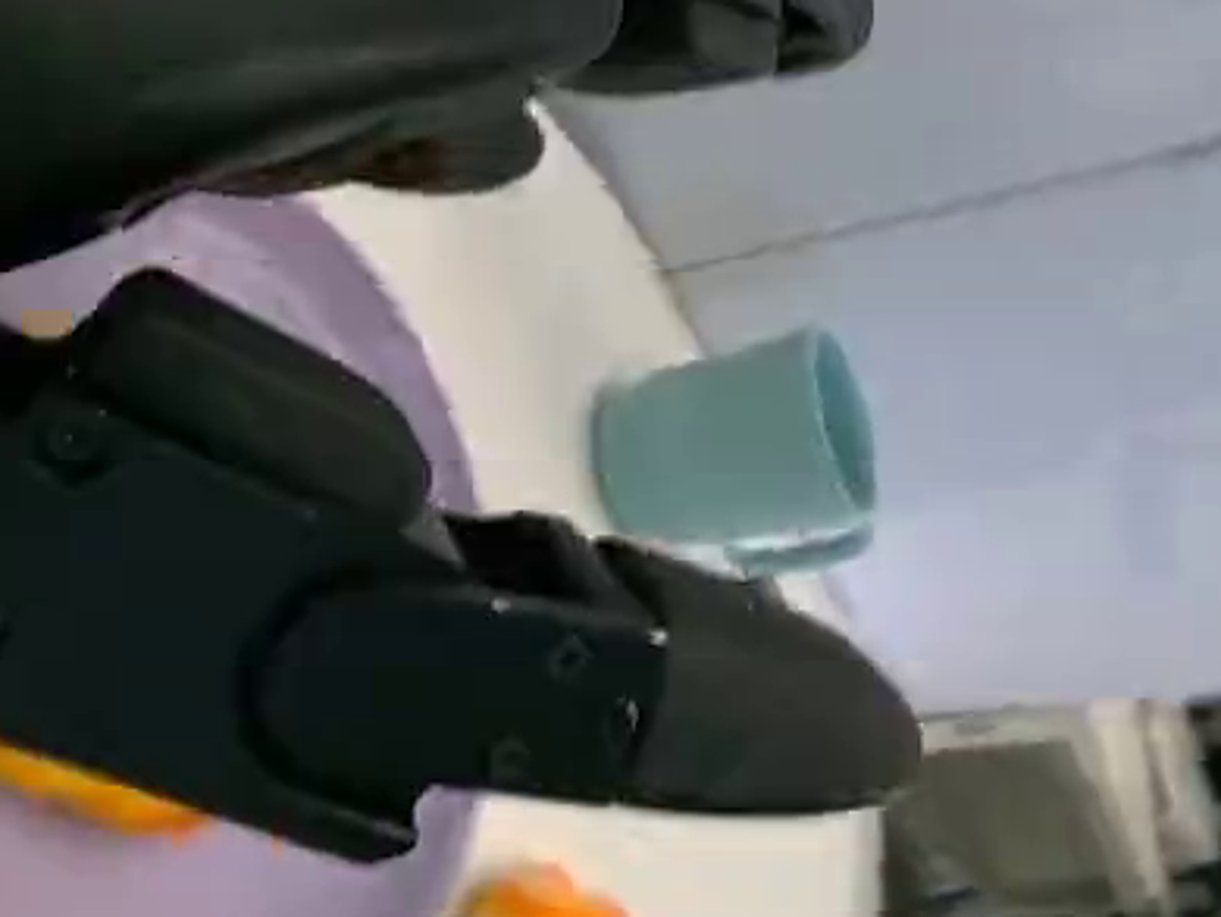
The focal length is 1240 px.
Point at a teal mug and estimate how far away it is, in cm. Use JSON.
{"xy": [737, 452], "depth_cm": 46.3}
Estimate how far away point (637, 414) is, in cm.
49.0
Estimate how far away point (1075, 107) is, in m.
0.498
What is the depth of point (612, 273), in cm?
55.9
